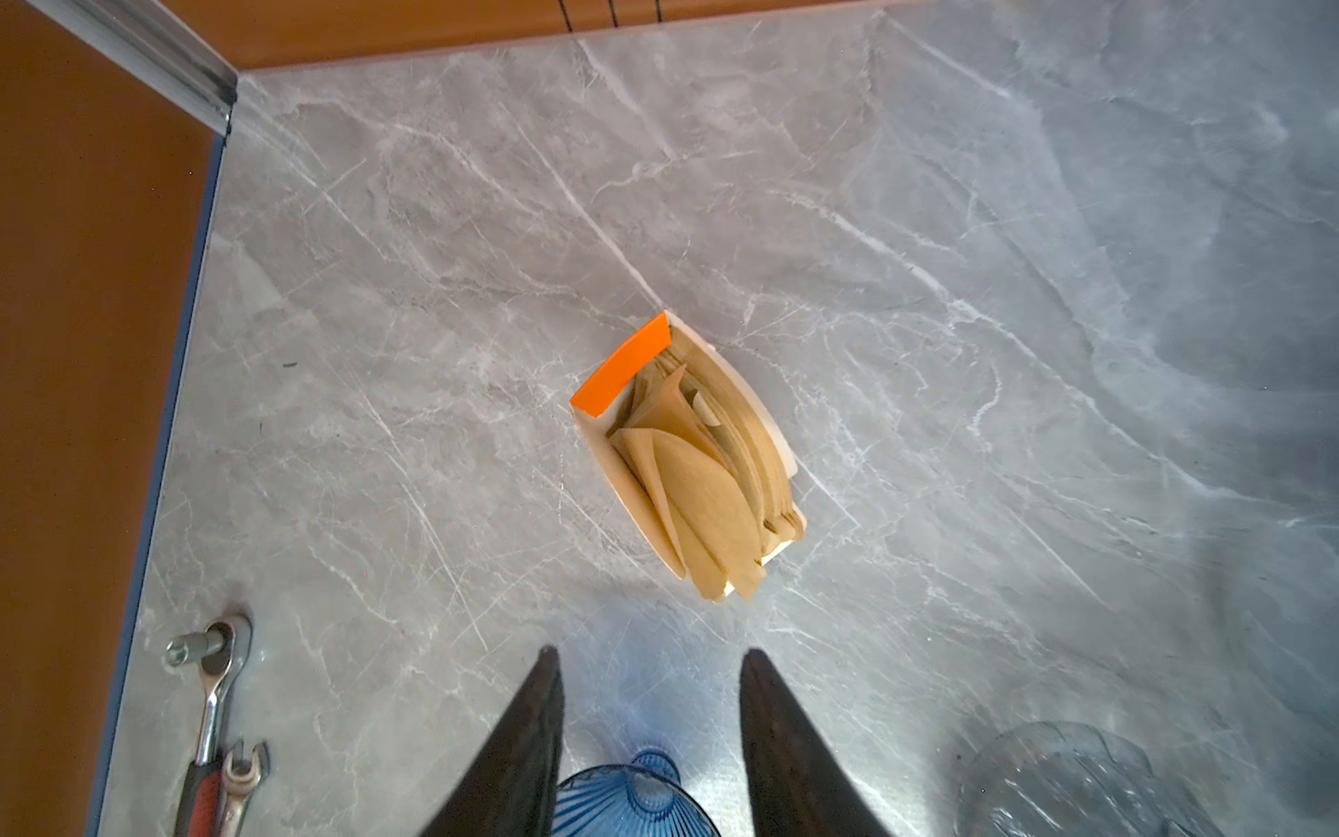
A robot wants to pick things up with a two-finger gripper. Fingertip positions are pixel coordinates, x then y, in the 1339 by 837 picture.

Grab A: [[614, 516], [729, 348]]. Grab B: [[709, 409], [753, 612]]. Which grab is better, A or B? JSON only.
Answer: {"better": "A", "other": "finger_hits_object"}

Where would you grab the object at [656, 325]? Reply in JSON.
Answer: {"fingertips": [[628, 538], [796, 416]]}

